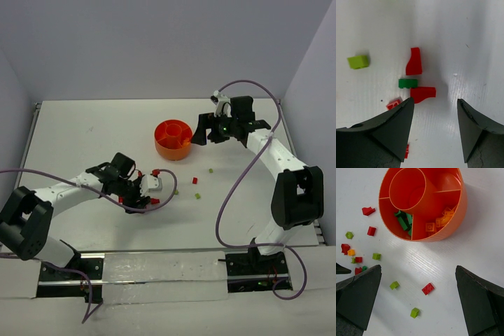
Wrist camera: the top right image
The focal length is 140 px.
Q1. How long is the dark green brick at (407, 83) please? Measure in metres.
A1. 0.025

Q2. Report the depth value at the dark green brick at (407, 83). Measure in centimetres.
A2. 17.5

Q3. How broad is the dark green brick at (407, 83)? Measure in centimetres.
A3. 1.2

